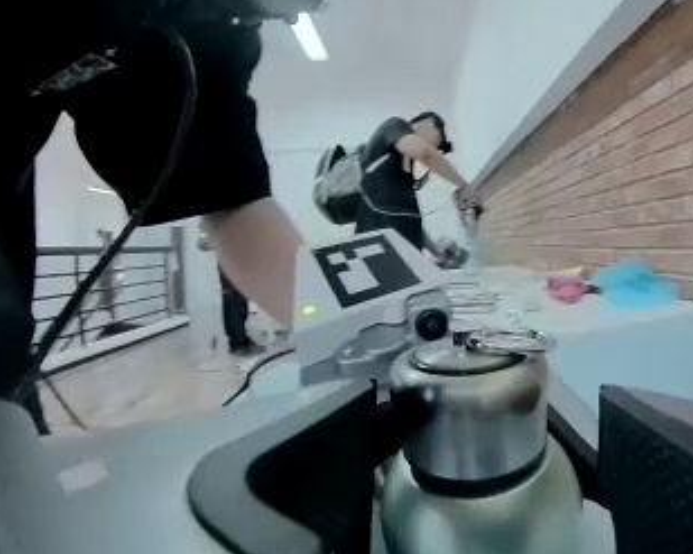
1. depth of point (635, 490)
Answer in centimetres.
About 5.2 cm
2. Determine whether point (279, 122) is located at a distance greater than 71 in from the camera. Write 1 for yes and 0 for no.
1
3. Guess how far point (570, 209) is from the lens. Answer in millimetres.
About 1022 mm
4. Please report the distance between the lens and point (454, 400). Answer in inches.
About 3.1 in
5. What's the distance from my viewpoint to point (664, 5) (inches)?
About 12.6 in
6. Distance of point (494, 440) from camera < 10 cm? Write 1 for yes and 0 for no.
1
